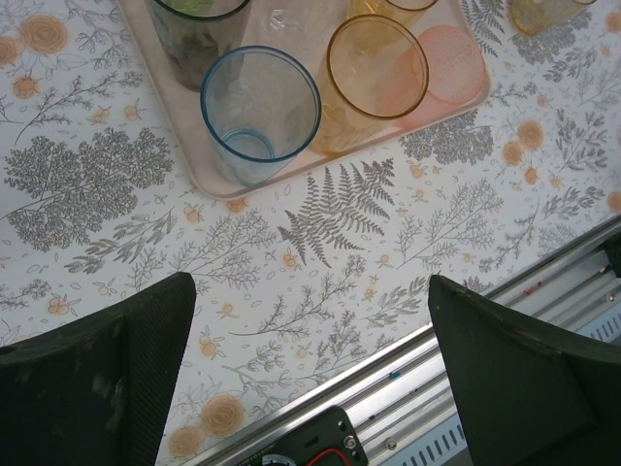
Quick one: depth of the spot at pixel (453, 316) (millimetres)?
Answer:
around 122 millimetres
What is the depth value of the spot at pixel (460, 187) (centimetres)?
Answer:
around 45.7 centimetres
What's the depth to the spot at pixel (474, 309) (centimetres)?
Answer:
around 10.7 centimetres
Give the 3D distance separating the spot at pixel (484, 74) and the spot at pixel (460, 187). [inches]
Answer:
around 5.9 inches
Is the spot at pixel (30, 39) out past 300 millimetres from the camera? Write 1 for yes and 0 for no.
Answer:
1
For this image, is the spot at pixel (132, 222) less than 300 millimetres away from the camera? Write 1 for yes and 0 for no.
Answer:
0
